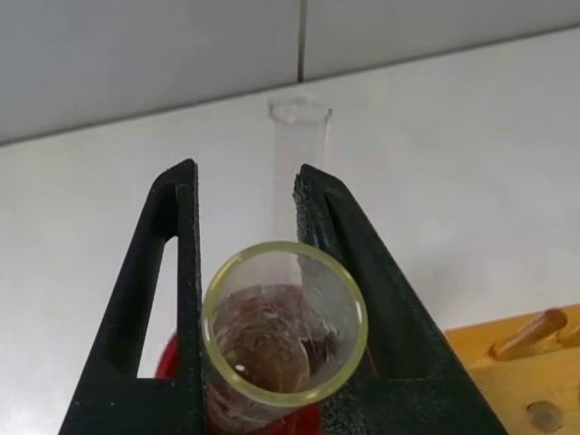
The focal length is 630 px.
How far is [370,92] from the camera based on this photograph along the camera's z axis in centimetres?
36.9

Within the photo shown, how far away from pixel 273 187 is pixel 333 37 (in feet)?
0.283

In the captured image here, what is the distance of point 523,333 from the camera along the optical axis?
0.254 m

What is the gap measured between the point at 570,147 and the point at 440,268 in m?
0.100

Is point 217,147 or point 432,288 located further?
point 217,147

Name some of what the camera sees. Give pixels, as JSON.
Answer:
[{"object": "emptied glass test tube", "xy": [282, 323]}]

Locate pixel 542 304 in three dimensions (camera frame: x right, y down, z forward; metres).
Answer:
(0.116, 0.040, 0.318)

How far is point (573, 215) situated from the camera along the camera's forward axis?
0.338 meters

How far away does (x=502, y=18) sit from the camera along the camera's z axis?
366mm

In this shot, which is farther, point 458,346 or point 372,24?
point 372,24

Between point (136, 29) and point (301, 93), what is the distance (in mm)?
109

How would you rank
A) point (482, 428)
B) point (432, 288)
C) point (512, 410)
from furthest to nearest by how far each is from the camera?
point (432, 288) → point (512, 410) → point (482, 428)

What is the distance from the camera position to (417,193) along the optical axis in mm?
342

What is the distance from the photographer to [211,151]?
352 millimetres

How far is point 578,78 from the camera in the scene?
0.374 m

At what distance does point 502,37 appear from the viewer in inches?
15.04

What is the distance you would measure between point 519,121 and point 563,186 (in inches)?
1.67

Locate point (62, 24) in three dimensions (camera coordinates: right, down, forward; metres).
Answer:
(-0.107, -0.091, 0.282)
